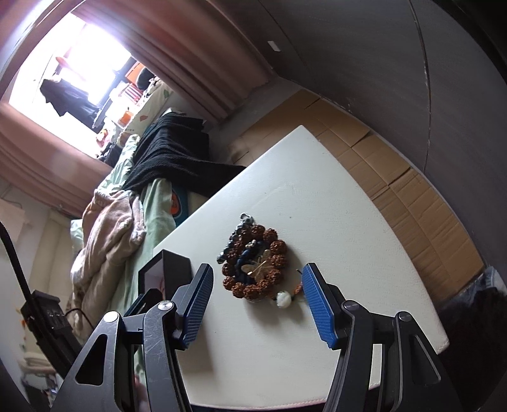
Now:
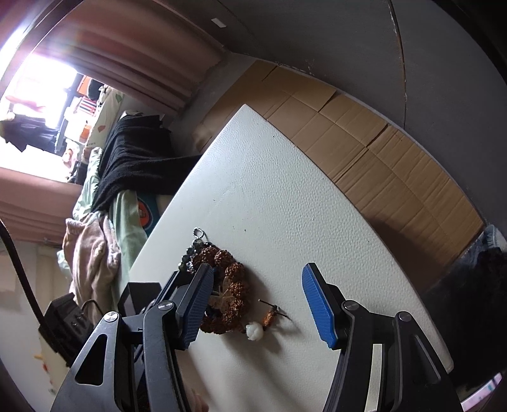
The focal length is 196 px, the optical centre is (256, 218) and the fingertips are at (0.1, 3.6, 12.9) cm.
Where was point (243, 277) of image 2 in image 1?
[285, 251]
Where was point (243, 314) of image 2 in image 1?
[277, 283]
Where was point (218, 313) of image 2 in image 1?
[252, 281]
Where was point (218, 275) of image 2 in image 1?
[259, 249]
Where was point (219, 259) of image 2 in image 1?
[268, 234]
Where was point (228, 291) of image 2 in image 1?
[267, 262]
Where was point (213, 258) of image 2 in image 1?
[262, 233]
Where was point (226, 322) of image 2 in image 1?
[262, 287]
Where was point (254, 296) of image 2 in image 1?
[290, 269]
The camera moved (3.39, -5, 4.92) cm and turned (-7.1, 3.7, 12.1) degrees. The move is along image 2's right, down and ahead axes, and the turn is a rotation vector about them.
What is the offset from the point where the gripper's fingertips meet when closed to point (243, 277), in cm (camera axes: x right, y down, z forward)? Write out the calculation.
In image 1: (285, 251)
Lens distortion: small
With the camera's turn undone = (285, 251) rotated by (7.1, -3.7, -12.1) degrees = (276, 221)
Parallax in y = 221 - 277 = -56 px
Pixels from centre = 221 - 218 = 3 px
Depth = (focal length * move down - pixels from centre * move ahead) / parallax = (196 * (-5) - 3 * 4.92) / (-56) = (-980 - 14.76) / (-56) = -994.76 / (-56) = 17.8 cm
Right of the camera ~ -1.2 cm
Down from the camera ~ 5.6 cm
From the fingertips = (right, down, depth) - fingertips = (-1.2, 5.6, 17.8) - (0.1, 3.6, 12.9) = (-1.3, 2.0, 4.9) cm
Between the fingers? no
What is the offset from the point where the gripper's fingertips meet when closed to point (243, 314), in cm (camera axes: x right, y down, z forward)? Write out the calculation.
In image 1: (277, 283)
Lens distortion: too large to triangulate
Depth ~ 17.2 cm
Right of the camera ~ -1.2 cm
Down from the camera ~ 9.3 cm
From the fingertips = (right, down, depth) - fingertips = (-1.2, 9.3, 17.2) - (0.1, 3.6, 12.9) = (-1.3, 5.7, 4.3) cm
Between the fingers? no
